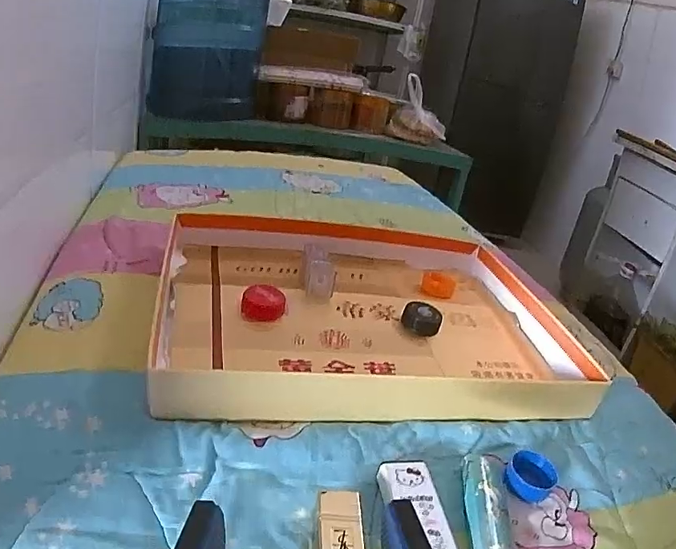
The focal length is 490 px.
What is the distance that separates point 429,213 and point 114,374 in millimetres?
518

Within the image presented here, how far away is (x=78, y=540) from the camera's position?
0.159 meters

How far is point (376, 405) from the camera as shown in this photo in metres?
0.259

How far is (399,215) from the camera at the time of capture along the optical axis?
0.649m

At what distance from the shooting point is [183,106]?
1.048 m

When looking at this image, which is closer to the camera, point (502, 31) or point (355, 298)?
point (355, 298)

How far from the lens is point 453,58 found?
2042 mm

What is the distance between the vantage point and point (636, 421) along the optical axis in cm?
32.8

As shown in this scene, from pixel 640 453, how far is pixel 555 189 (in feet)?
7.628

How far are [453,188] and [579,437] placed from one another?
3.433 feet

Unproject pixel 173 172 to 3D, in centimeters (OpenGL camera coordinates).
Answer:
(-22.7, 15.2, -66.5)

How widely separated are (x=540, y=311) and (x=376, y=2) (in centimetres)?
202.3

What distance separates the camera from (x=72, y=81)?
1.369 ft

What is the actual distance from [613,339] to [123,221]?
1520 millimetres

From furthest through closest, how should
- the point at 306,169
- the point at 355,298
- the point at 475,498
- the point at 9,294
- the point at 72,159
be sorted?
the point at 306,169, the point at 72,159, the point at 355,298, the point at 9,294, the point at 475,498

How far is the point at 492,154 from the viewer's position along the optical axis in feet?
7.277

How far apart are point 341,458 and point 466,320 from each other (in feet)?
0.646

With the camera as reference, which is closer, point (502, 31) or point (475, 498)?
point (475, 498)

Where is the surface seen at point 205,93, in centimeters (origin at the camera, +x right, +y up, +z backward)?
(-28.9, 42.8, -105.4)

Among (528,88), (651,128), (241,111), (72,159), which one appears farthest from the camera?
(528,88)

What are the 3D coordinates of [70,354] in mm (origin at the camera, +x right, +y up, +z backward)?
(-162, -43, -267)

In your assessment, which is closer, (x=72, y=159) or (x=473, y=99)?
(x=72, y=159)

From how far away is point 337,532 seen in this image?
178mm
